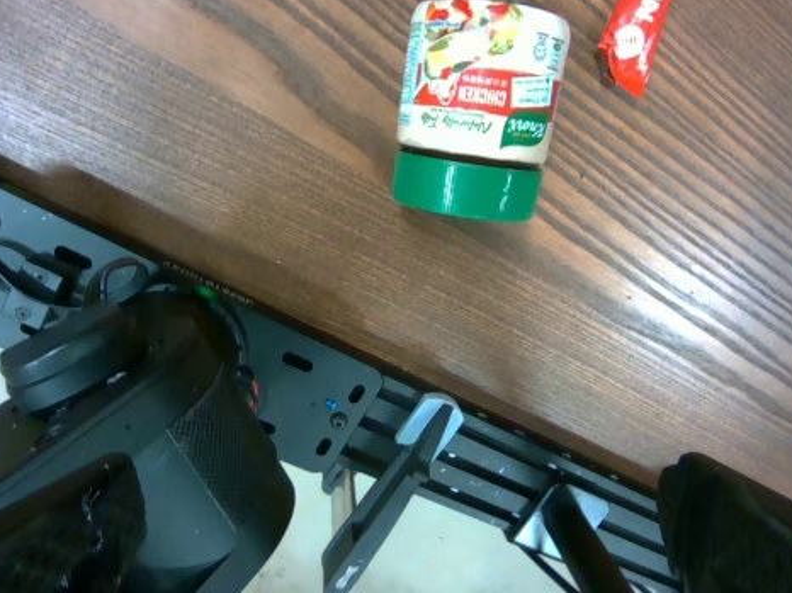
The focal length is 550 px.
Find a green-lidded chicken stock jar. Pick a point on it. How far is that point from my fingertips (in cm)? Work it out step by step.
Where the fingertips would meet: pixel (405, 483), depth: about 9.5 cm
Green-lidded chicken stock jar: pixel (488, 43), depth: about 20.7 cm
Forward = object depth - fingertip depth = 20.7 - 9.5 = 11.2 cm
Right of the fingertips: about 3.0 cm
Down from the fingertips: about -12.6 cm
Distance = sqrt(forward^2 + right^2 + down^2) = sqrt(11.2^2 + 3.0^2 + (-12.6)^2) = 17.1 cm
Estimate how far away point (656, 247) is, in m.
0.316
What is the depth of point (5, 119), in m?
0.247
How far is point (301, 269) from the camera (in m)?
0.289
